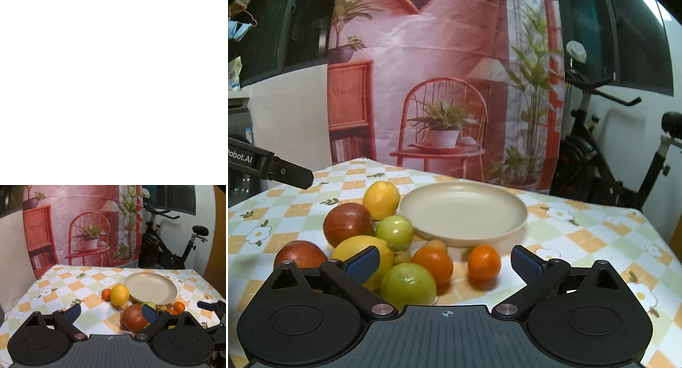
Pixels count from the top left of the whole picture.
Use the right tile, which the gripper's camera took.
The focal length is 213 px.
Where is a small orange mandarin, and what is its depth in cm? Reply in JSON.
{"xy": [484, 261], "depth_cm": 19.8}
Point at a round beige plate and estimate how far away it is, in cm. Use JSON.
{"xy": [464, 212], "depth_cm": 34.2}
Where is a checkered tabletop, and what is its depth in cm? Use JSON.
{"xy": [582, 232], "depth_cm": 28.9}
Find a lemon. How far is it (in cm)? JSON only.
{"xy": [381, 200], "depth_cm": 29.9}
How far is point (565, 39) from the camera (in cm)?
122.2
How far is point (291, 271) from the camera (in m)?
0.07
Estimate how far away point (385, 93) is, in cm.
80.8
